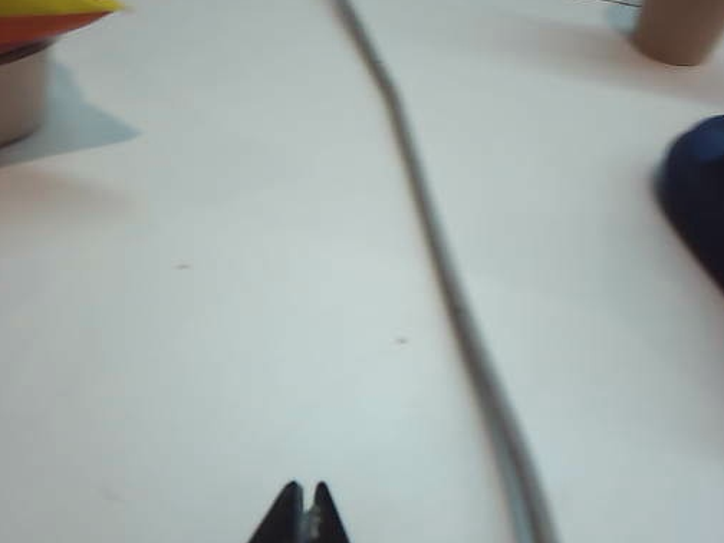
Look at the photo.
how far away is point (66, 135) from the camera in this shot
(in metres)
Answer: ~0.311m
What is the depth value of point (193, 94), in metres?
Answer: ~0.346m
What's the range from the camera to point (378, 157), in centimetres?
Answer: ~32.0cm
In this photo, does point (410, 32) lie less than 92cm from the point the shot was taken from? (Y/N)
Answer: Y
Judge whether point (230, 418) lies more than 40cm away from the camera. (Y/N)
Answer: N
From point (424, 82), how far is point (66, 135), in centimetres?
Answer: ~19.3cm
